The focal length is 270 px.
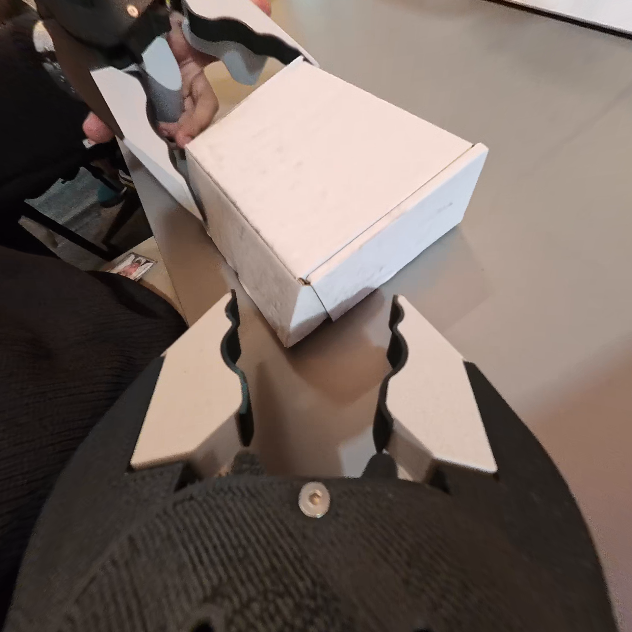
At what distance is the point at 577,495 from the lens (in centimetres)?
11.2

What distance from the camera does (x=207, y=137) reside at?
17.6 cm

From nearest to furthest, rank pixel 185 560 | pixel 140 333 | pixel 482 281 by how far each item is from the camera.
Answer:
pixel 185 560
pixel 482 281
pixel 140 333

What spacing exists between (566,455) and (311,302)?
13.3 centimetres

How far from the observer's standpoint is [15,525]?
156mm

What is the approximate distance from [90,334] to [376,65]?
1.172ft

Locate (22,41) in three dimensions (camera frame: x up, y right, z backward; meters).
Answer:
(0.237, -0.254, -0.229)

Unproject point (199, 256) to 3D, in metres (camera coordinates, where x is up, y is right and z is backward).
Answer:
(0.049, -0.096, -0.219)

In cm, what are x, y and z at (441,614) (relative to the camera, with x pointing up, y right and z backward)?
(-4.3, 1.8, -3.8)

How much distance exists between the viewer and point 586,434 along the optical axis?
0.118 meters

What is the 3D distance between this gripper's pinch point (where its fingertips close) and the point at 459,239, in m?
0.098

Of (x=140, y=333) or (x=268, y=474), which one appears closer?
(x=268, y=474)

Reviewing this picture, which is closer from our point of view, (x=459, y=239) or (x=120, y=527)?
(x=120, y=527)

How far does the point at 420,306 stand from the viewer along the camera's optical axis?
0.519ft

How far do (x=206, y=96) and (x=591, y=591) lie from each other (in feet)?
1.110

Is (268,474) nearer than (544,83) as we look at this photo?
Yes

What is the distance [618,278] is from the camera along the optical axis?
0.137 meters

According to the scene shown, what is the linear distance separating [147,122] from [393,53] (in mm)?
235

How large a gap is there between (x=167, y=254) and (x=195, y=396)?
197 mm

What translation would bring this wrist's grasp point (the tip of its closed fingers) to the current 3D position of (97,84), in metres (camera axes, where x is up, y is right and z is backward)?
(0.132, -0.138, -0.015)

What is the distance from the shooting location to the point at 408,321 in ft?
0.349

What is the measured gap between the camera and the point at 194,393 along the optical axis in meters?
0.075

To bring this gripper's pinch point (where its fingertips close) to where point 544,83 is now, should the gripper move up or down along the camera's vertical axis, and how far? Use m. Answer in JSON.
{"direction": "up", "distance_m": 0.156}

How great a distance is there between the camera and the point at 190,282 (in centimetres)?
21.1

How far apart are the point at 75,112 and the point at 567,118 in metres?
0.431

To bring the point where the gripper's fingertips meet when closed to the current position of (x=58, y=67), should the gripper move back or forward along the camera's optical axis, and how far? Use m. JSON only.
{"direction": "forward", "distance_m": 0.087}

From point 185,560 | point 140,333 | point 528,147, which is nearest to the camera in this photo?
point 185,560
